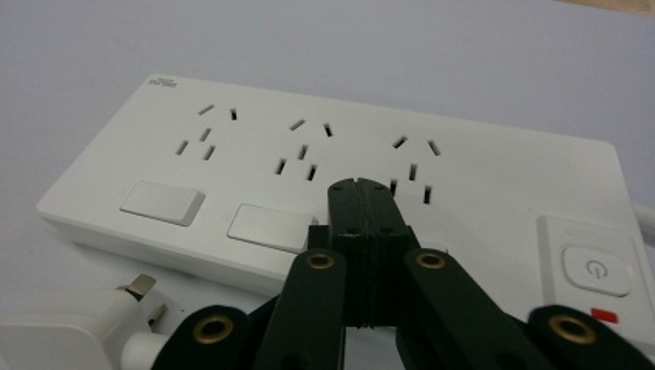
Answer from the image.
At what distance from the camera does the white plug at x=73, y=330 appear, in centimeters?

8.5

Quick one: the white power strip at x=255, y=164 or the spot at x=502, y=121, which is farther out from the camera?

spot at x=502, y=121

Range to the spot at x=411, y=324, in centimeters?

7.1

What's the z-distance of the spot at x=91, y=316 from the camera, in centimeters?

8.9

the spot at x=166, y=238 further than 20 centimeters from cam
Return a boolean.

false

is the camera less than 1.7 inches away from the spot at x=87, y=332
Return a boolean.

false

